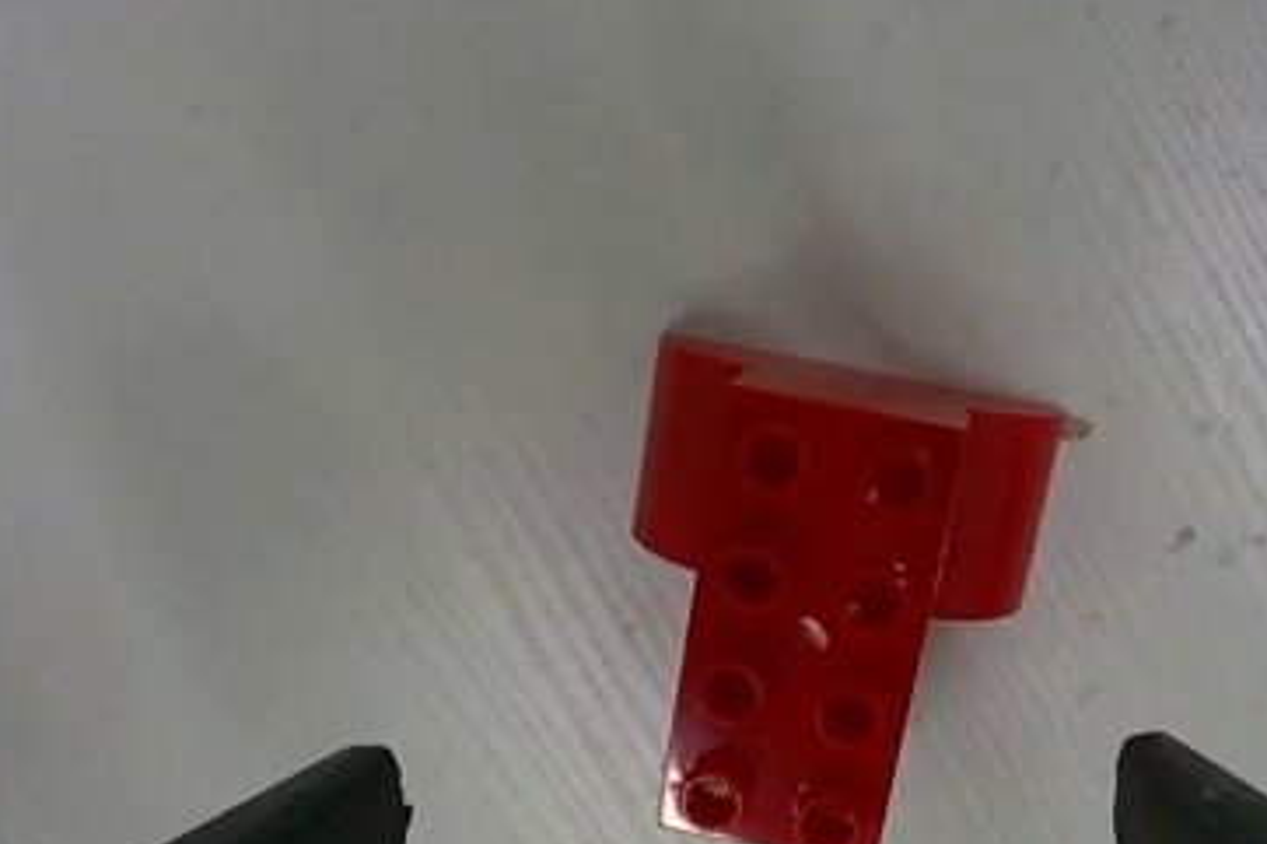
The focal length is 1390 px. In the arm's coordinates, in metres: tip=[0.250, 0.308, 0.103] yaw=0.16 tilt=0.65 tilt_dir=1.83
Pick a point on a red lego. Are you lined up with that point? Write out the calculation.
Red lego: at (824, 593)
Going straight down, the gripper lands at: (786, 679)
Offset right in the image ≈ 0.005 m
Offset up in the image ≈ 0.011 m
Image right, in the arm's axes = (cos(yaw), sin(yaw)) = (cos(0.16), sin(0.16)) = (0.987, 0.159)
Image up, in the arm's axes = (-sin(yaw), cos(yaw)) = (-0.159, 0.987)
Move = offset right · image right + offset up · image up = 0.005 · (0.987, 0.159) + 0.011 · (-0.159, 0.987) = (0.003, 0.012) m
Goal = tip + move = (0.250, 0.308) + (0.003, 0.012) = (0.253, 0.320) m
Distance to move = √(0.003² + 0.012²) = 0.012 m
Lined up (within 0.02 m)? 0.012 < 0.02, so yes
